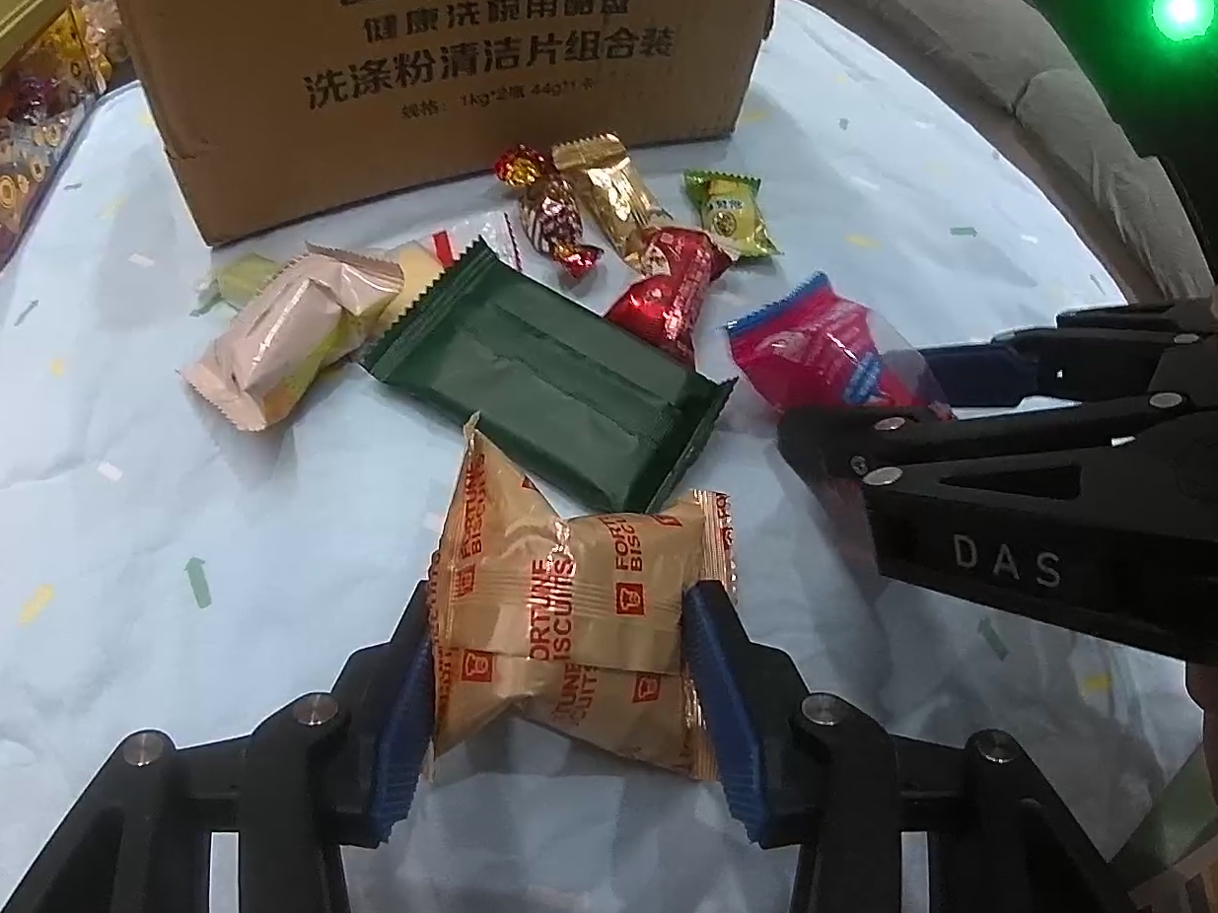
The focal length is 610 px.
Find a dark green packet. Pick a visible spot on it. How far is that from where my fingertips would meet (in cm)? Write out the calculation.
Where the fingertips would meet: at (566, 599), depth ≈ 13.1 cm
Dark green packet: at (588, 405), depth ≈ 15.5 cm
Forward = object depth - fingertip depth = 15.5 - 13.1 = 2.4 cm
Right of the fingertips ≈ 0.5 cm
Down from the fingertips ≈ -4.4 cm
Total distance = √(forward² + right² + down²) = √(2.4² + 0.5² + (-4.4)²) = 5.0 cm
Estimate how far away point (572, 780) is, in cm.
12.0
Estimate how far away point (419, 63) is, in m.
0.166
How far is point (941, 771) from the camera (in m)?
0.061
